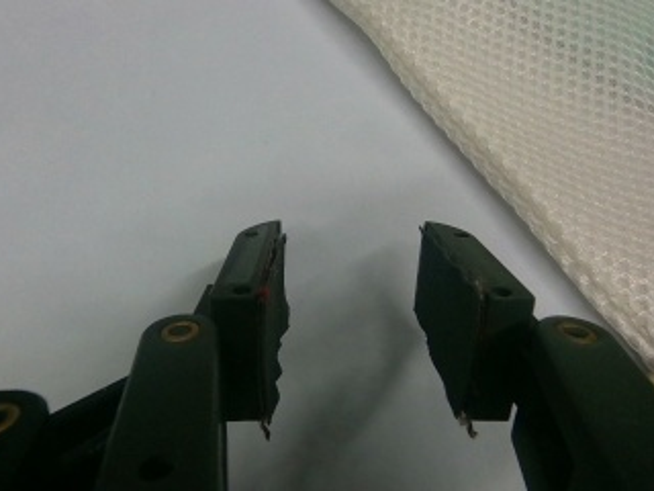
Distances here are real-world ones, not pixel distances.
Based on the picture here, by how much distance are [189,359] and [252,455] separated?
0.049m

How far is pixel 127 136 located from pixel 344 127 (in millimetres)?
70

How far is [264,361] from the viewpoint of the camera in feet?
0.244

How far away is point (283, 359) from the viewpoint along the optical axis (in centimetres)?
11.0

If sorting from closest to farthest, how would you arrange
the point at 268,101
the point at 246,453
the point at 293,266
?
the point at 246,453
the point at 293,266
the point at 268,101

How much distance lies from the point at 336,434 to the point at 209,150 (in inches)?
3.58

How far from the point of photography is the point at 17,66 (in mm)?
152

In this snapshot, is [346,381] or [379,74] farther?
[379,74]

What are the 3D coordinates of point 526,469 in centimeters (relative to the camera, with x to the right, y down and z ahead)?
(3.1, 3.4, 6.9)

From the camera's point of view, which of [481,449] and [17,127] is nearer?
[481,449]

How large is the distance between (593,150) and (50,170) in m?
0.168

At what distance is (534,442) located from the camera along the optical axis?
2.61 inches

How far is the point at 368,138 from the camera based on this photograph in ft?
0.468

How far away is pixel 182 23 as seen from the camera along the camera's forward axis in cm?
16.4

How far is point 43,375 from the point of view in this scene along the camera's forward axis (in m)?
0.106

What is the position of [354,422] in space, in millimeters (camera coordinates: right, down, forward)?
(6, 42, 104)

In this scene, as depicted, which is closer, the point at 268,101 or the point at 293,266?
the point at 293,266

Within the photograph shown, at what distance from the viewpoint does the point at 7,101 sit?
0.145 m

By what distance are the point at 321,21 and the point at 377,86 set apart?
3.8 cm

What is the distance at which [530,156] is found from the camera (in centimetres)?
13.5

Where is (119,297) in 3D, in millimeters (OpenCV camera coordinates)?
(-55, 14, 116)

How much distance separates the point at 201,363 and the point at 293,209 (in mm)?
74

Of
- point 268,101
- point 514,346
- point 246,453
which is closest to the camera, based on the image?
point 514,346
